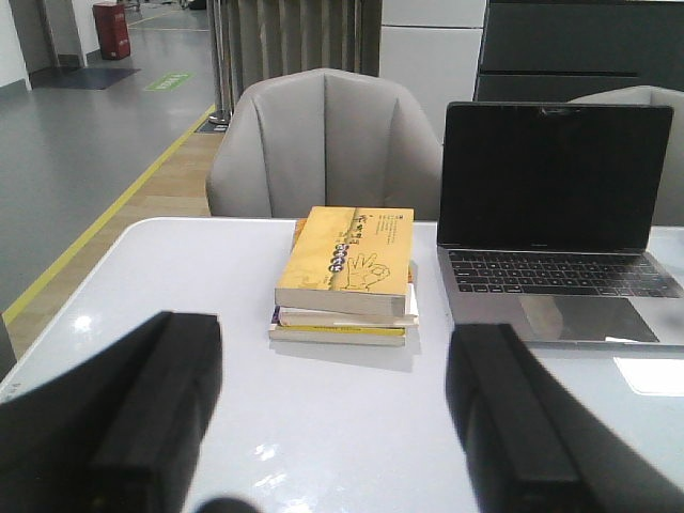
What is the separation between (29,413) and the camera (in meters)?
0.07

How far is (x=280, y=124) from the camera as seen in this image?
1070 mm

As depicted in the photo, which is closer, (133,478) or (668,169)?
(133,478)

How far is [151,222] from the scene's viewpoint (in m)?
0.84

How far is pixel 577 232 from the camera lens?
0.76 metres

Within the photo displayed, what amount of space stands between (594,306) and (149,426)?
2.162 ft

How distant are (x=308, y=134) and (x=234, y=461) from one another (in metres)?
0.75

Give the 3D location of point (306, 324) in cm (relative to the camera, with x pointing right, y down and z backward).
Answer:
(-4.1, 10.3, -58.9)

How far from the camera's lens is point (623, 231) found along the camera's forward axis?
2.482 feet

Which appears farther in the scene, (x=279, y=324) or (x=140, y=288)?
(x=140, y=288)

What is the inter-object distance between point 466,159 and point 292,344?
35.0cm

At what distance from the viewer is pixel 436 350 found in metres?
0.59

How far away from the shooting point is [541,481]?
69 mm

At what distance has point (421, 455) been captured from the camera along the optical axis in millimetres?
465

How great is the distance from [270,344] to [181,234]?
30.2cm

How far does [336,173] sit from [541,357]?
644mm

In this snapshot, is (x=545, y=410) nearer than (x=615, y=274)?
Yes

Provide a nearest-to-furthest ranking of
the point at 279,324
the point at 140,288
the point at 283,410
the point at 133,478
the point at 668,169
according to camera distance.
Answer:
1. the point at 133,478
2. the point at 283,410
3. the point at 279,324
4. the point at 140,288
5. the point at 668,169

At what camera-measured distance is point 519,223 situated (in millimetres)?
757

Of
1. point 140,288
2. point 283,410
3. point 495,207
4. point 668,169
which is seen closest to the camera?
point 283,410

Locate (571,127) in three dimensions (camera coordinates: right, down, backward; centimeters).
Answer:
(30.8, -14.2, -71.1)

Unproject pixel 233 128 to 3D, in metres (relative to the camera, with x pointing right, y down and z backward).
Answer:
(-0.217, -0.206, -1.042)

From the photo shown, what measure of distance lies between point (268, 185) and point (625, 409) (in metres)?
0.76
